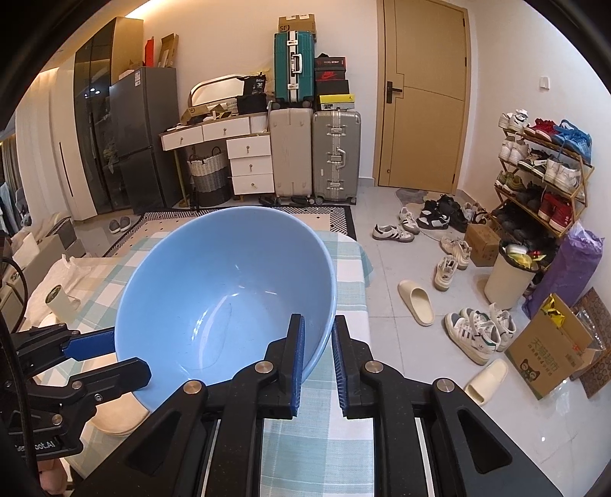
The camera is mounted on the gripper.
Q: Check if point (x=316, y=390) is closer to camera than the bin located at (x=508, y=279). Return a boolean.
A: true
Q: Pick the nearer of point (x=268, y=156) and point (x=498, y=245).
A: point (x=498, y=245)
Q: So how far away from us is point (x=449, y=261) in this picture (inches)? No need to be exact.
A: 44
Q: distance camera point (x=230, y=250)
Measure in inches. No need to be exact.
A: 8
